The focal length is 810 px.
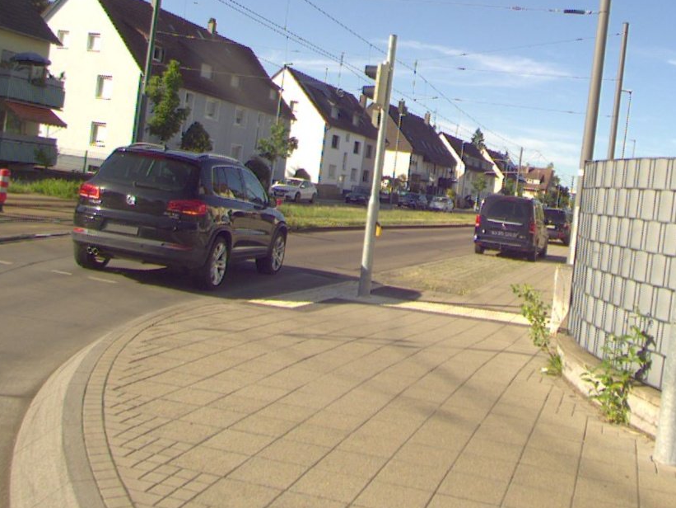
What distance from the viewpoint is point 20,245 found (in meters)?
12.4

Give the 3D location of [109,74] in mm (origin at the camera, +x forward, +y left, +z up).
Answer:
(50983, 13966, 10684)

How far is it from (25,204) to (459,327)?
1414 centimetres

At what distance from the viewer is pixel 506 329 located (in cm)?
993

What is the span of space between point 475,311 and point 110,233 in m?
4.97

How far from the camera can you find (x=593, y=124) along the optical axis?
17287 millimetres

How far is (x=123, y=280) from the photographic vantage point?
10580 mm

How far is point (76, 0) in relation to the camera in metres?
51.6

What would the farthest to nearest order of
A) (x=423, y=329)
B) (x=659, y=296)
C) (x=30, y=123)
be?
(x=30, y=123) > (x=423, y=329) > (x=659, y=296)

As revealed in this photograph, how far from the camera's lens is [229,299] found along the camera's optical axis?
10.3m

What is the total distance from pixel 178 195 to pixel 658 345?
6.24 m

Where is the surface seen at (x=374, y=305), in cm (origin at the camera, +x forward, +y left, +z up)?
(1096, -51, -66)

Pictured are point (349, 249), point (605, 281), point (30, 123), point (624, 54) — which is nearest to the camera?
point (605, 281)

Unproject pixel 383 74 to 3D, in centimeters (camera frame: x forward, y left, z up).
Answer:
(1098, -63, 236)

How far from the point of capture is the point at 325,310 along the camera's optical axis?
1003 centimetres

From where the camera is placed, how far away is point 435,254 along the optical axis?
23.4 meters

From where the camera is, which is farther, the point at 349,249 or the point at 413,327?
the point at 349,249

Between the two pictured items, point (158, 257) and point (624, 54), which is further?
point (624, 54)

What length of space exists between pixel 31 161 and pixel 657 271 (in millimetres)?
39800

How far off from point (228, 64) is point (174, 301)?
56.3 metres

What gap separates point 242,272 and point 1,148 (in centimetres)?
2993

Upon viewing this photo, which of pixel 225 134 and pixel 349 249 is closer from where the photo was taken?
pixel 349 249

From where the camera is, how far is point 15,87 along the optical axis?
38988 mm
